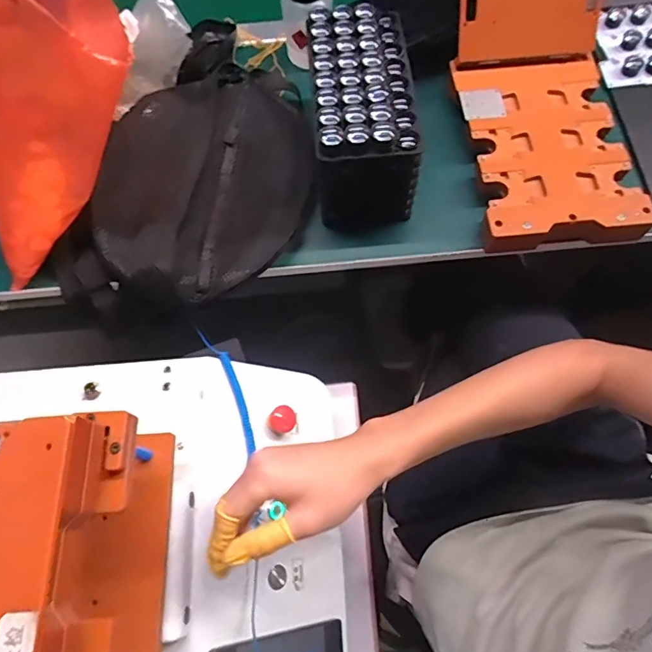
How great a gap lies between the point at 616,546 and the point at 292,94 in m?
0.601

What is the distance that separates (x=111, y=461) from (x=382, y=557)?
42.0 cm

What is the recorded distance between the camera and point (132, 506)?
16.13 inches

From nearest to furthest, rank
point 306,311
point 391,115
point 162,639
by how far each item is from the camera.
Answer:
point 162,639 < point 391,115 < point 306,311

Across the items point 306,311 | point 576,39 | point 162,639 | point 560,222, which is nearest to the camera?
point 162,639

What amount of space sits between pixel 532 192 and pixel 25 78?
0.474 meters

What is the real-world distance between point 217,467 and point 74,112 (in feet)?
1.100

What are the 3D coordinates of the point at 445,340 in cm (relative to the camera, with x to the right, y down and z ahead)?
(16.6, 1.9, 66.6)

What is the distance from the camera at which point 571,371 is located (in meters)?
0.422

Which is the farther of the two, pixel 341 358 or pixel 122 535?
pixel 341 358

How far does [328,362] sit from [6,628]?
0.952m

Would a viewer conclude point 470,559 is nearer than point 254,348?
Yes

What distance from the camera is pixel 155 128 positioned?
0.536m

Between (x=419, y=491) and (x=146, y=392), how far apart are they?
329 millimetres

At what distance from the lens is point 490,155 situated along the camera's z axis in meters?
0.517

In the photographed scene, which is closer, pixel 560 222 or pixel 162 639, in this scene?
pixel 162 639

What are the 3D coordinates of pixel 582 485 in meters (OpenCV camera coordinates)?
(0.283, 0.175, 0.526)

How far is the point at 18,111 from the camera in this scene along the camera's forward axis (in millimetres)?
408

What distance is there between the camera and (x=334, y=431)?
2.025ft

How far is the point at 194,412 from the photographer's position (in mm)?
481

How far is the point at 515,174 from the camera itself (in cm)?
50.8

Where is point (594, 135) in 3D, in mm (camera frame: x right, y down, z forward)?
(301, -214, 530)

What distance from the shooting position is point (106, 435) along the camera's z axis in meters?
0.334
